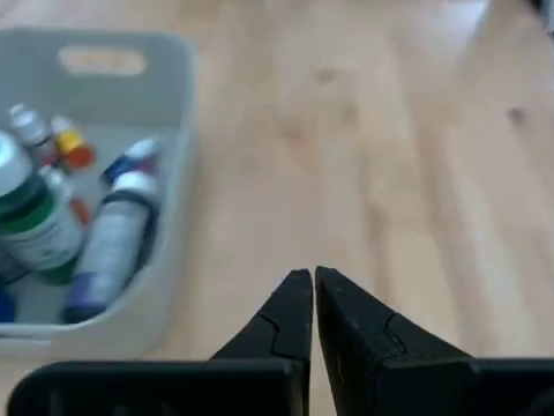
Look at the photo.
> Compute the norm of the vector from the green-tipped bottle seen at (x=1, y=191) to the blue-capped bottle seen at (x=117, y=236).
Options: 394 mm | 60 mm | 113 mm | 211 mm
60 mm
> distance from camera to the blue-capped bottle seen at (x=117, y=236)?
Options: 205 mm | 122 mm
205 mm
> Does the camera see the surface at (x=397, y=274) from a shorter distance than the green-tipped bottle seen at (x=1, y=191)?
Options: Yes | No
No
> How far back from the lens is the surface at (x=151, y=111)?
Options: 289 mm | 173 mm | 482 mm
289 mm
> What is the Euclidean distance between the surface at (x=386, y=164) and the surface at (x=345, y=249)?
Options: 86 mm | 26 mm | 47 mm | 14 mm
86 mm
